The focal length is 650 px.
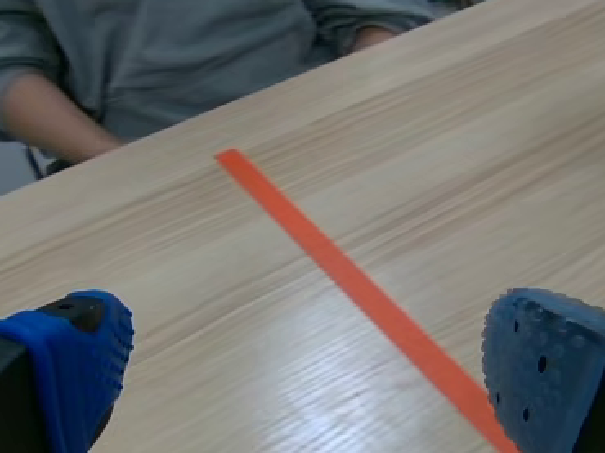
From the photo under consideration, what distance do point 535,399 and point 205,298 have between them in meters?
0.319

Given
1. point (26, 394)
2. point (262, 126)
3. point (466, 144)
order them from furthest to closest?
point (262, 126)
point (466, 144)
point (26, 394)

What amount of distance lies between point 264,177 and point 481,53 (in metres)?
0.256

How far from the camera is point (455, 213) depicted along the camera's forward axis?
17.95 inches

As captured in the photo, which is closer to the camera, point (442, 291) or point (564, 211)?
point (442, 291)

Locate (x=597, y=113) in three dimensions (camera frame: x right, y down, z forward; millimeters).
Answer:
(232, -88, 533)

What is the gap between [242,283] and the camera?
417 millimetres

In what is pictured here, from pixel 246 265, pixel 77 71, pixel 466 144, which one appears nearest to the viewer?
pixel 246 265

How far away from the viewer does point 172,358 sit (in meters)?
0.373

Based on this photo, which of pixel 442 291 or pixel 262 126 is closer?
pixel 442 291

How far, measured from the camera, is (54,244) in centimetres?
45.6

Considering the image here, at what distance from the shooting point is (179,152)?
531mm

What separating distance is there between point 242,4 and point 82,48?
180mm

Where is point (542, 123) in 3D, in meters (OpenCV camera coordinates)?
(0.188, -0.080, 0.529)

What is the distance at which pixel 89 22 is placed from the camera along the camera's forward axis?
0.672 metres

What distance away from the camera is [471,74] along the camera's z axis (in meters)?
0.590

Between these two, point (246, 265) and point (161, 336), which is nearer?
point (161, 336)

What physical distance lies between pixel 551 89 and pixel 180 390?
1.325ft

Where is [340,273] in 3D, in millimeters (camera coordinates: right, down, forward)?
(24, 31, 418)

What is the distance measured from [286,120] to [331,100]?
46 millimetres

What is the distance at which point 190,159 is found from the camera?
20.64 inches

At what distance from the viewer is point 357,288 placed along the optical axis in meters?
0.407

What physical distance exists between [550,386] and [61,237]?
0.420 metres
